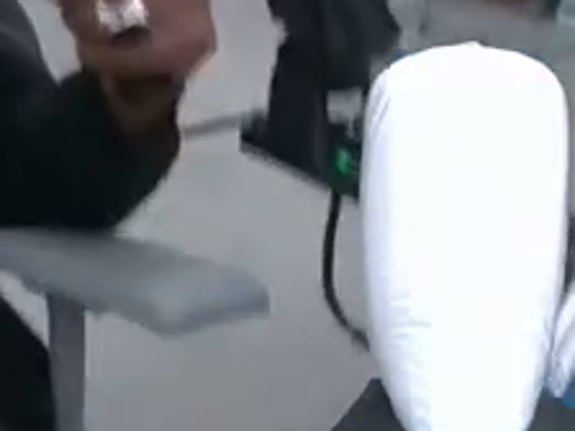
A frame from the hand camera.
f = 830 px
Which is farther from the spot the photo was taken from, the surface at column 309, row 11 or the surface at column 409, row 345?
surface at column 309, row 11

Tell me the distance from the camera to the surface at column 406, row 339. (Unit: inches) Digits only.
3.7

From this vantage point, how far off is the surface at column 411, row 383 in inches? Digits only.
3.6

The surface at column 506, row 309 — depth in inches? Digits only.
3.7

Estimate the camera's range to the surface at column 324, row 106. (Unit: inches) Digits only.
20.5

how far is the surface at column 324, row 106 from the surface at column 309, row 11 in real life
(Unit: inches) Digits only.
2.3

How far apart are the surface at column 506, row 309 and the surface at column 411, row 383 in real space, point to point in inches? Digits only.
0.6

